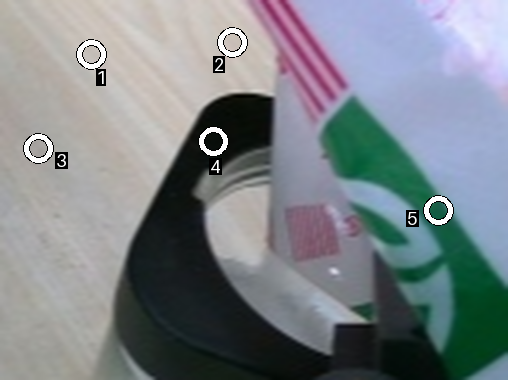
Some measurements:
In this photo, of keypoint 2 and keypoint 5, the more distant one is keypoint 2.
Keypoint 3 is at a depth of 9.4 in.
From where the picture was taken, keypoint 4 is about 5.7 in away.
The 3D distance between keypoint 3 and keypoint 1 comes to 2.3 in.
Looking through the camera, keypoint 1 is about 11.1 in away.
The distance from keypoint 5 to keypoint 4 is 3.2 in.
